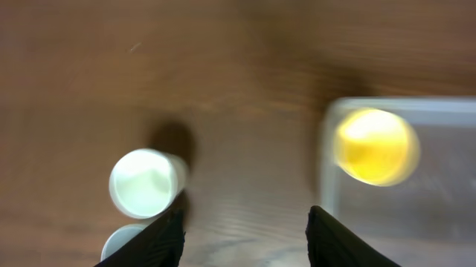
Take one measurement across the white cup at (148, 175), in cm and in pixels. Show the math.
True size ≈ 8.2 cm
Edge pixels: (137, 218), (155, 150)
Apparent size = √((155 − 137)² + (218 − 150)²) = 70 px
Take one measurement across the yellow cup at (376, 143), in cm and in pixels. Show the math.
True size ≈ 7.9 cm
Edge pixels: (367, 183), (385, 111)
Apparent size = √((385 − 367)² + (183 − 111)²) = 74 px
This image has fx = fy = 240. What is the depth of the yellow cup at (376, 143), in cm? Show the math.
Distance from the camera = focal length × true size ÷ apparent size = 240 × 7.9 ÷ 74 = 25.6 cm
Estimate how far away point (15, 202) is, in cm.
38.3
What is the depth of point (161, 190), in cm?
35.3
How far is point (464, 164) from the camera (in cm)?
32.5
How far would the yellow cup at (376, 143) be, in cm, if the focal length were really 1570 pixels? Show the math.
Distance from the camera = focal length × true size ÷ apparent size = 1570 × 7.9 ÷ 74 = 167.6 cm
